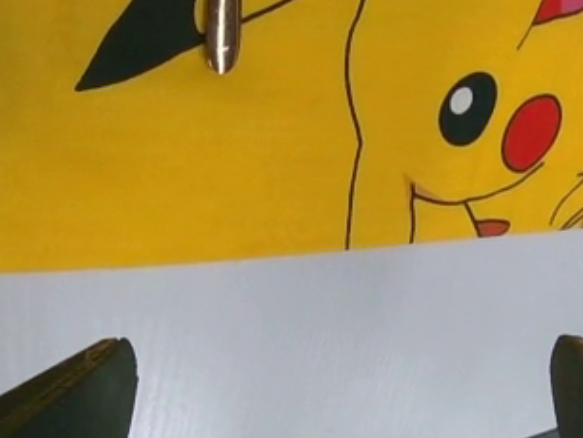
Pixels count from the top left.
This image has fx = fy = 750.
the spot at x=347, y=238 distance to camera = 0.290 m
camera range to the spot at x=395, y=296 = 0.321 m
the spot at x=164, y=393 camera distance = 0.279 m
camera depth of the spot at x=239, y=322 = 0.281 m
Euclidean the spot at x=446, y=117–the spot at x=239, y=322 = 0.112 m
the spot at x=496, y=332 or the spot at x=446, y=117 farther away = the spot at x=496, y=332
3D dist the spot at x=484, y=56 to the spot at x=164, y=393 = 0.175 m
